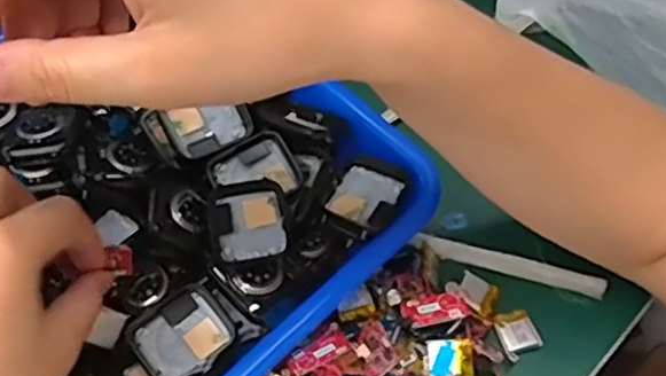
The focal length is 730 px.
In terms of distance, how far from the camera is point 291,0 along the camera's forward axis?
0.20 metres

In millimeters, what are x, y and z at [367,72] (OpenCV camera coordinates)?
(11, -36, 225)

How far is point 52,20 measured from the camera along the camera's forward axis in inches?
9.20

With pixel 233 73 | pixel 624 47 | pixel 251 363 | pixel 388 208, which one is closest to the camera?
pixel 233 73

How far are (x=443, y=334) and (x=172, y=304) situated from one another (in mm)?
127

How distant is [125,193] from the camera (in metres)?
0.36

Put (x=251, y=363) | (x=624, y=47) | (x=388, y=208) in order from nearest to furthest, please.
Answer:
(x=251, y=363)
(x=388, y=208)
(x=624, y=47)

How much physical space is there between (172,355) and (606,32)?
285mm

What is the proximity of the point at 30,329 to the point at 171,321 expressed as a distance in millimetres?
92

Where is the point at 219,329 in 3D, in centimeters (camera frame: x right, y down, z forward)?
(-5.2, 6.5, 33.3)

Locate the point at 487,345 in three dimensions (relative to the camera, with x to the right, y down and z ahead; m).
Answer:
(0.074, 0.076, 0.349)

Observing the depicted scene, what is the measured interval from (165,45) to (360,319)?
0.19m

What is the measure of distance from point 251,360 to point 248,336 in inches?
0.75

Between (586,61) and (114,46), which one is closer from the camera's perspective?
(114,46)

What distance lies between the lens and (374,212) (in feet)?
1.18

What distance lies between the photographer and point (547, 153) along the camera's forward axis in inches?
10.81

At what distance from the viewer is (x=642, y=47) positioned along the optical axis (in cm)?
39.0

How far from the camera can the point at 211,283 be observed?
13.25 inches

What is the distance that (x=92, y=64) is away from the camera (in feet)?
0.68

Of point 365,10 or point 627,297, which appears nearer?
point 365,10

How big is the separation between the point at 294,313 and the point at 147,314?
0.07 m

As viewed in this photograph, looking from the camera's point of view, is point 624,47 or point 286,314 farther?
point 624,47

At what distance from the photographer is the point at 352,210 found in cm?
35.9
